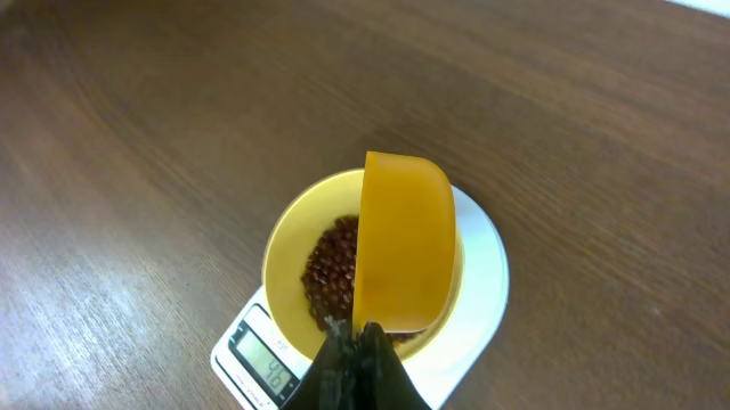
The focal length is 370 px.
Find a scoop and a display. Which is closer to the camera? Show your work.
Scoop: at (406, 231), depth: about 11.1 cm
Display: at (275, 375), depth: about 26.5 cm
Compare the depths: 11.1 < 26.5
Answer: scoop
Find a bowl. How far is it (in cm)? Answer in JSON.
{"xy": [327, 201], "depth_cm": 25.1}
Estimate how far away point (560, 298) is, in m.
0.26
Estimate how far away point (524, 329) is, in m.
0.26
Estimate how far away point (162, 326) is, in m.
0.32
